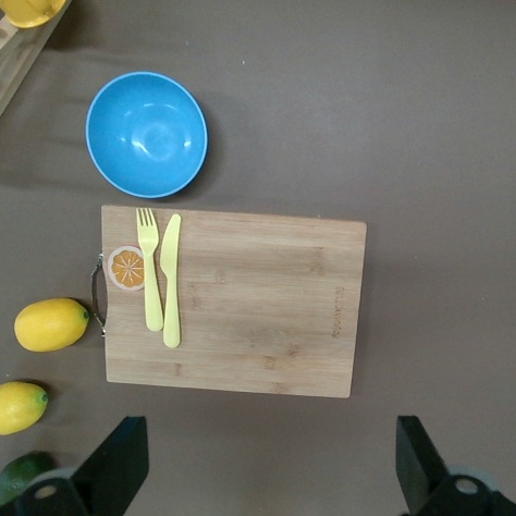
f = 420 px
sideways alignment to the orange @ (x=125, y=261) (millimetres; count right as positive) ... -209
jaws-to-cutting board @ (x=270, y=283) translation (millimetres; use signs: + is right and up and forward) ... [-27, 7, 375]
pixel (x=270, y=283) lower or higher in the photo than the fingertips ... higher
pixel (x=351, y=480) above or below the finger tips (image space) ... below
